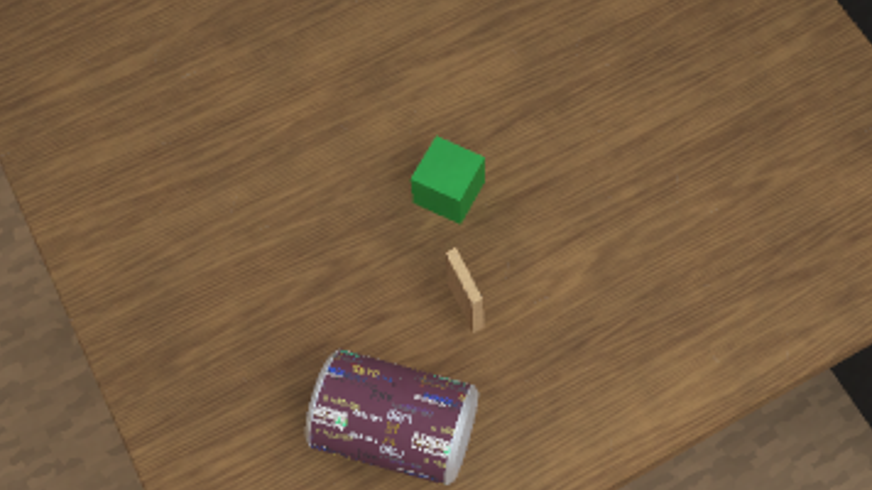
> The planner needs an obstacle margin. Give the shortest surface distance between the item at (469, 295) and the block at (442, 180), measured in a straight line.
approx. 1.9 in
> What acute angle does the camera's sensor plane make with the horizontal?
approx. 24 deg
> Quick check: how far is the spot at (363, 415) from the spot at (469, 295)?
approx. 4.7 in
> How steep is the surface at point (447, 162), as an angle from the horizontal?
approx. 0 deg
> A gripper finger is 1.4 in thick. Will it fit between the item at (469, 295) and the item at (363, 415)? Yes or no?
yes
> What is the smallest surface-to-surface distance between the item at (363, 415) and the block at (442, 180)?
approx. 5.5 in
